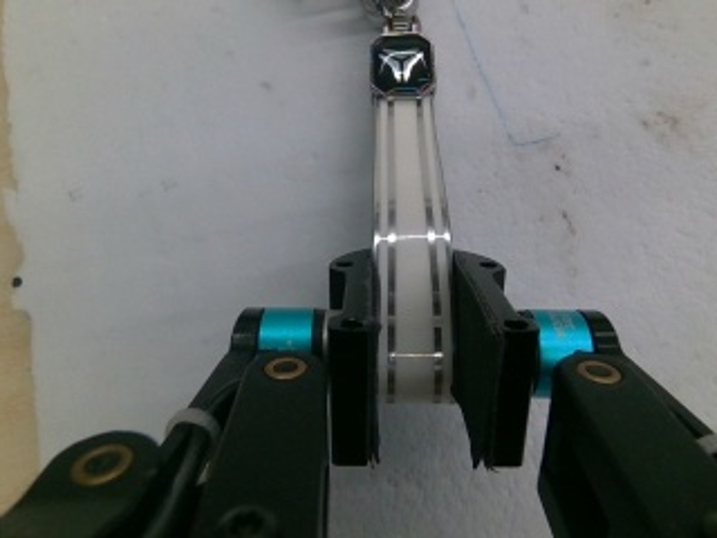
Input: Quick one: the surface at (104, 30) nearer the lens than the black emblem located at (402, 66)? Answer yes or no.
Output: no
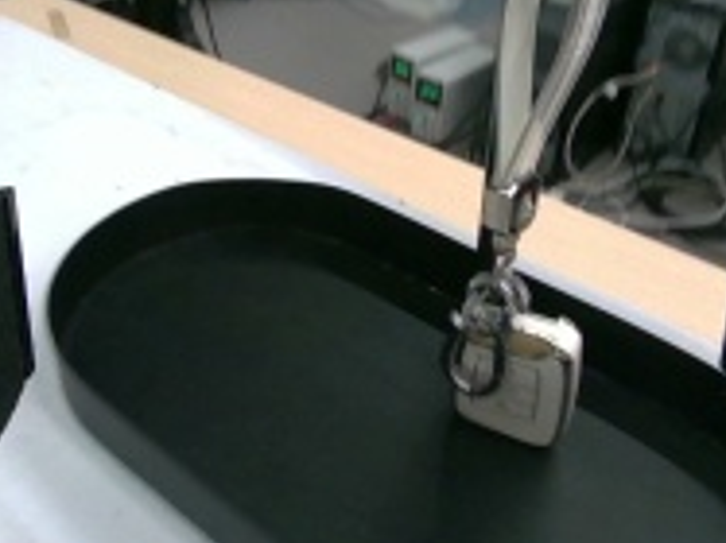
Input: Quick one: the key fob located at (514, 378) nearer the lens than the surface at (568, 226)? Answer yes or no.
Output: yes
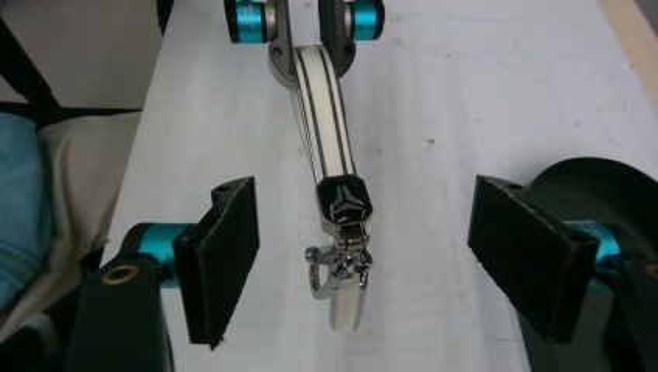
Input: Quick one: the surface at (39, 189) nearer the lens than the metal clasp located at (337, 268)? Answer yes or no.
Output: no
